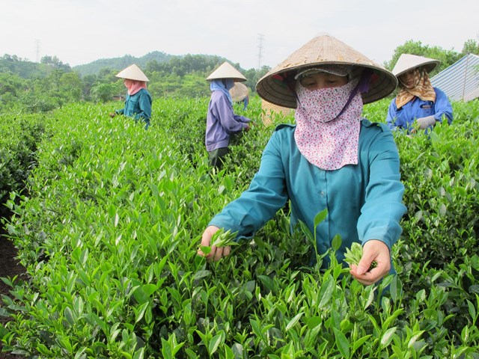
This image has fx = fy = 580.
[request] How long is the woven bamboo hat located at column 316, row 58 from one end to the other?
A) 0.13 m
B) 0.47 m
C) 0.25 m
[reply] B
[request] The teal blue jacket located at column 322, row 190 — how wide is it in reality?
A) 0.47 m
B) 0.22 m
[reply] A
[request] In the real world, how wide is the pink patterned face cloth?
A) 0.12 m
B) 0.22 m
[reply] B
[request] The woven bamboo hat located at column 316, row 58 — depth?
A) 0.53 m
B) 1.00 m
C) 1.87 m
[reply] C
